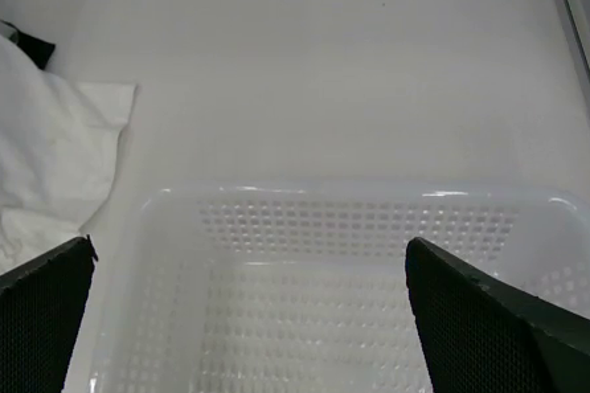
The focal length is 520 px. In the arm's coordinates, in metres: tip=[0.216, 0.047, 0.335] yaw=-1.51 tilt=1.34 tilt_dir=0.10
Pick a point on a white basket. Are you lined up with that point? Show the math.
White basket: pixel (259, 355)
Going straight down, the gripper lands at: (306, 368)
Error right in the picture ≈ -0.040 m
Error up in the picture ≈ 0.011 m
Picture right, in the arm's axes = (cos(yaw), sin(yaw)) = (cos(-1.51), sin(-1.51)) = (0.061, -0.998)
Picture up, in the arm's axes = (-sin(yaw), cos(yaw)) = (0.998, 0.061)
Move = error right × picture right + error up × picture up = -0.040 × (0.061, -0.998) + 0.011 × (0.998, 0.061) = (0.009, 0.041) m
Target = tip + move = (0.216, 0.047) + (0.009, 0.041) = (0.225, 0.088) m
Distance to move = √(0.009² + 0.041²) = 0.042 m
Lined up (within 0.02 m)? 0.042 ≥ 0.02, so no
